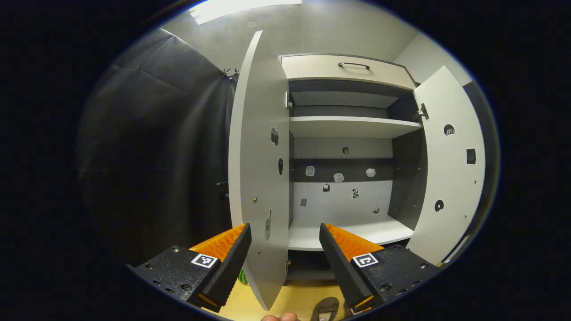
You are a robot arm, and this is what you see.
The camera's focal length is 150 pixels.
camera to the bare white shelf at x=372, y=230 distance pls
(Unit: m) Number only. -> 0.424
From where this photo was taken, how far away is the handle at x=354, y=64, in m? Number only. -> 0.332
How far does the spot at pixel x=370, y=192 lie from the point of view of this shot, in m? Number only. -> 0.572
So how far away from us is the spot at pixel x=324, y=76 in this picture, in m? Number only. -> 0.366
